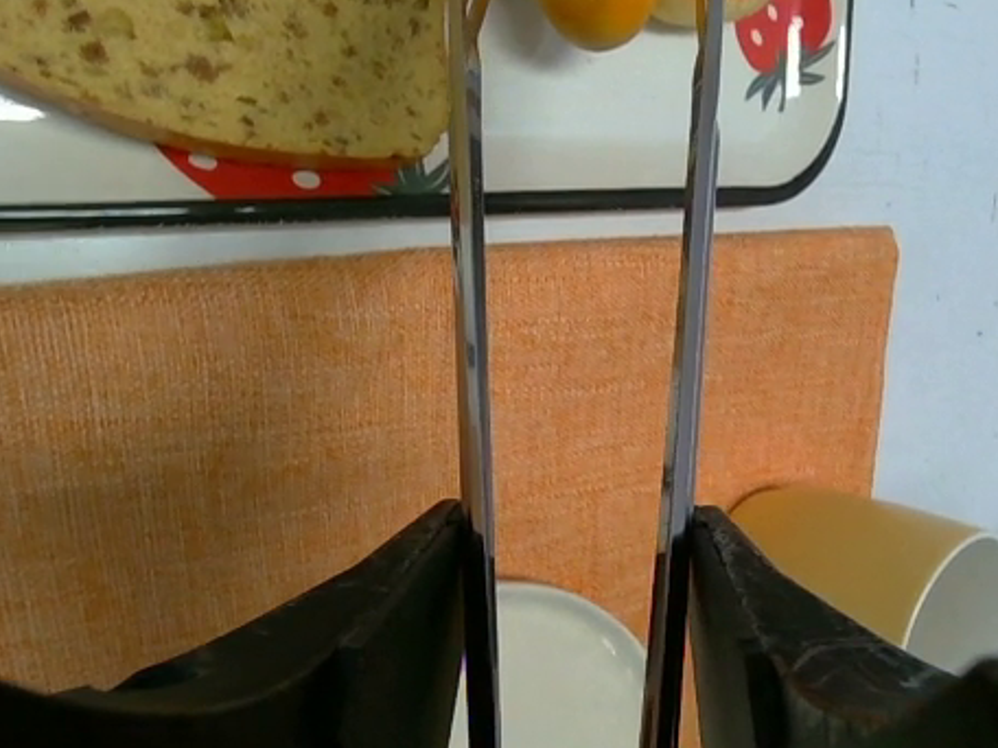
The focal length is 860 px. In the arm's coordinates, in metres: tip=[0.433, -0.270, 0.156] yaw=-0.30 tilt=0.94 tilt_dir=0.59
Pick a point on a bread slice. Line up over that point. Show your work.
Bread slice: pixel (239, 25)
Spot straight below the gripper: (304, 414)
Error right in the image ≈ -0.017 m
Error up in the image ≈ 0.097 m
Image right, in the arm's axes = (cos(yaw), sin(yaw)) = (cos(-0.30), sin(-0.30)) = (0.955, -0.296)
Image up, in the arm's axes = (-sin(yaw), cos(yaw)) = (0.296, 0.955)
Move = error right × image right + error up × image up = -0.017 × (0.955, -0.296) + 0.097 × (0.296, 0.955) = (0.012, 0.098) m
New position = tip + move = (0.433, -0.270) + (0.012, 0.098) = (0.445, -0.172) m
Length of the move = √(0.012² + 0.098²) = 0.099 m
Lined up already (within 0.02 m)? 0.099 ≥ 0.02, so no
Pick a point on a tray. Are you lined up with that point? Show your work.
Tray: pixel (585, 127)
Spot straight below the gripper: (304, 414)
Error right in the image ≈ 0.101 m
Error up in the image ≈ 0.086 m
Image right, in the arm's axes = (cos(yaw), sin(yaw)) = (cos(-0.30), sin(-0.30)) = (0.955, -0.296)
Image up, in the arm's axes = (-sin(yaw), cos(yaw)) = (0.296, 0.955)
Move = error right × image right + error up × image up = 0.101 × (0.955, -0.296) + 0.086 × (0.296, 0.955) = (0.122, 0.052) m
New position = tip + move = (0.433, -0.270) + (0.122, 0.052) = (0.555, -0.218) m
Length of the move = √(0.122² + 0.052²) = 0.133 m
Lined up (within 0.02 m)? 0.133 ≥ 0.02, so no
